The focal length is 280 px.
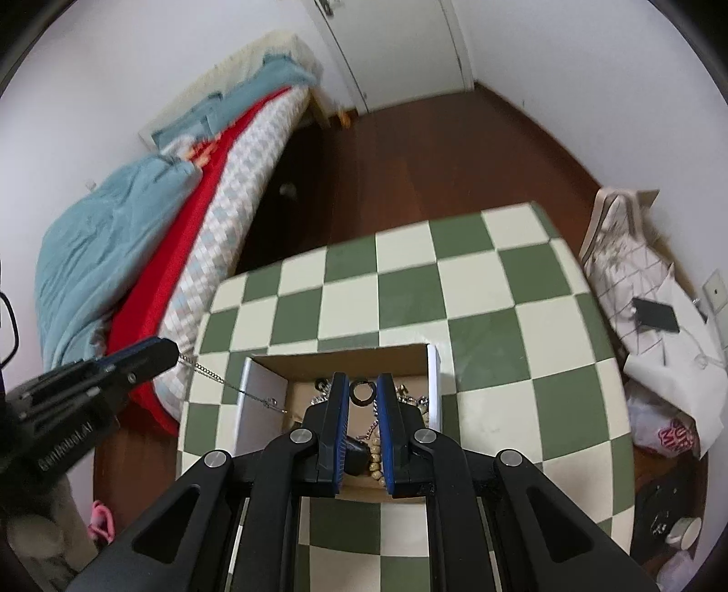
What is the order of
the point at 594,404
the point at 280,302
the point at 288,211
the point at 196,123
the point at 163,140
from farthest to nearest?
the point at 163,140
the point at 196,123
the point at 288,211
the point at 280,302
the point at 594,404

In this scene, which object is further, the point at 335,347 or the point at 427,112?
the point at 427,112

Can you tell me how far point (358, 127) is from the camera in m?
1.666

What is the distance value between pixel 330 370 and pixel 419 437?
209 millimetres

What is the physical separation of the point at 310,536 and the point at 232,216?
0.683 metres

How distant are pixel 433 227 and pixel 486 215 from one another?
3.03 inches

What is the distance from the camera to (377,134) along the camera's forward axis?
151.2 centimetres

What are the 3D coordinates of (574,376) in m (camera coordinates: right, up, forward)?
(0.206, -0.065, 0.209)

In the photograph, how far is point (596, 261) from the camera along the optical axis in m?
0.470

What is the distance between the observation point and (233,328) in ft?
1.315

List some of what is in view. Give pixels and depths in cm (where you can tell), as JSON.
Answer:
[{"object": "checkered counter", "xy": [410, 283], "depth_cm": 33.0}, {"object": "small dark ring", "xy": [362, 394]}, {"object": "silver chain", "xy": [228, 385]}]

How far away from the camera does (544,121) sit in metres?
0.912

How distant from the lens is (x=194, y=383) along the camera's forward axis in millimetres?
376

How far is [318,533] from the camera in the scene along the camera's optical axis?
0.710 ft

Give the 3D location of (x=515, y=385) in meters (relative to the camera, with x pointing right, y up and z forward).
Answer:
(0.145, -0.072, 0.231)

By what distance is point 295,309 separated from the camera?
0.373 meters

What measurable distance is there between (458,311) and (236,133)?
3.984ft

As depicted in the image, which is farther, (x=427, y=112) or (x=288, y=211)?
(x=427, y=112)
